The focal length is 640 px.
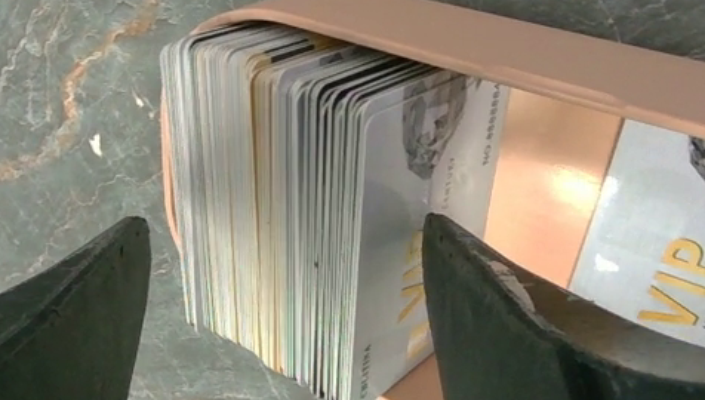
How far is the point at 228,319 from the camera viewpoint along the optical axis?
0.17 meters

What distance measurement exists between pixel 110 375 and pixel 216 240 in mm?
53

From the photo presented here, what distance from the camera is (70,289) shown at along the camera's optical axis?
9.6 cm

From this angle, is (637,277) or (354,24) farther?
(637,277)

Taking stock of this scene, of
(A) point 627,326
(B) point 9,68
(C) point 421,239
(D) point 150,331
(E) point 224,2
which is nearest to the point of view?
(A) point 627,326

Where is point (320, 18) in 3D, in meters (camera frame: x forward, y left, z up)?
(0.136, 0.007, 0.039)

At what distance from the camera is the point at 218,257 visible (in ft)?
0.53

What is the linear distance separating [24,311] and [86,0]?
0.17 m

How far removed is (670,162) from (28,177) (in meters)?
0.27

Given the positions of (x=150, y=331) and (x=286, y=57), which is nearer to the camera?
(x=286, y=57)

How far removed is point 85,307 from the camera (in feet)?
0.32

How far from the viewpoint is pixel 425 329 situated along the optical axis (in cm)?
17.9

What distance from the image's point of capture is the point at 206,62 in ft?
0.44

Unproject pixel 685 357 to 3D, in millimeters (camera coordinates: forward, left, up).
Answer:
(74, -36, -17)

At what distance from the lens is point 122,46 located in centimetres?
22.5

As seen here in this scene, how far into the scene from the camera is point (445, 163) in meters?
0.15

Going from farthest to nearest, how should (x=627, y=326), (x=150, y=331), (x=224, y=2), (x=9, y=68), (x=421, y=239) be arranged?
(x=150, y=331) → (x=9, y=68) → (x=224, y=2) → (x=421, y=239) → (x=627, y=326)

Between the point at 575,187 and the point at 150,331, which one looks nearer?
the point at 575,187

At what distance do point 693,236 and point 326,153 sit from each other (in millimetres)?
92

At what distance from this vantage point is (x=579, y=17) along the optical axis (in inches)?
5.98

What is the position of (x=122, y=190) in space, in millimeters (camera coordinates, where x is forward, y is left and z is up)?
(264, 98, 4)

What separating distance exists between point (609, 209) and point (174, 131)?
0.358ft
